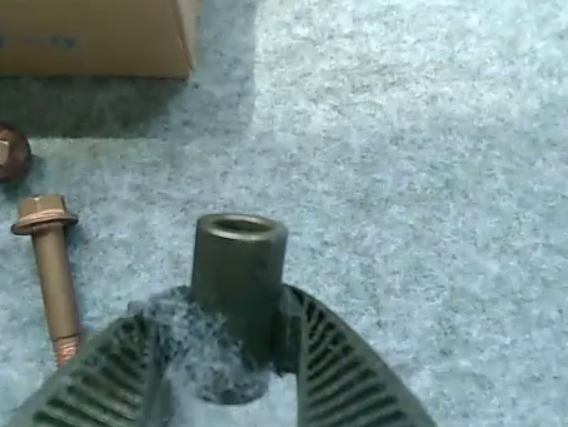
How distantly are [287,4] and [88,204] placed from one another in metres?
0.10

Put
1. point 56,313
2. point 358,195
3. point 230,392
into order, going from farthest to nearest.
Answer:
point 358,195, point 56,313, point 230,392

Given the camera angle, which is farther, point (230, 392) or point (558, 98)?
point (558, 98)

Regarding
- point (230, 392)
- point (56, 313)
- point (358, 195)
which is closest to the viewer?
point (230, 392)

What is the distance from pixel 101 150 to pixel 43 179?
0.073 ft

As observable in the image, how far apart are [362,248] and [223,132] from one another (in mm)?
63

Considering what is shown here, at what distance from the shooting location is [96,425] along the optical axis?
86mm

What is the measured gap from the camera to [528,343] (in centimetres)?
18.7

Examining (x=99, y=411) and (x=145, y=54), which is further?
(x=145, y=54)

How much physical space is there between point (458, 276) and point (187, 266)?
0.09m

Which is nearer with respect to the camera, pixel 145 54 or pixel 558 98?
pixel 145 54

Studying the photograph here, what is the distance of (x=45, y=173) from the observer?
0.19 meters

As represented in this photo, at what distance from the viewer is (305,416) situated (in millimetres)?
90

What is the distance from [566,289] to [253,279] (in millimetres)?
130

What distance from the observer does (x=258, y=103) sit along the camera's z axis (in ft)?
0.66

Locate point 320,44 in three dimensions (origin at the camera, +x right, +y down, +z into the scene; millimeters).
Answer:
(14, -63, 208)

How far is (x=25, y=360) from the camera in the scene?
180 millimetres

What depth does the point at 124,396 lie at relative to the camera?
0.300 ft

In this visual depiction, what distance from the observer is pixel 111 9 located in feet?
0.52

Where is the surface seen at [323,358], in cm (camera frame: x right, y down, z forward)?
(0.7, 2.6, 10.4)

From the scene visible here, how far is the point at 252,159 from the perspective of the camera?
7.77 inches

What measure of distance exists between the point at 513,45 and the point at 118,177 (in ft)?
0.50

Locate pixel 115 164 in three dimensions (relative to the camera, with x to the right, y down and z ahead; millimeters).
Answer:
(-59, -17, 195)
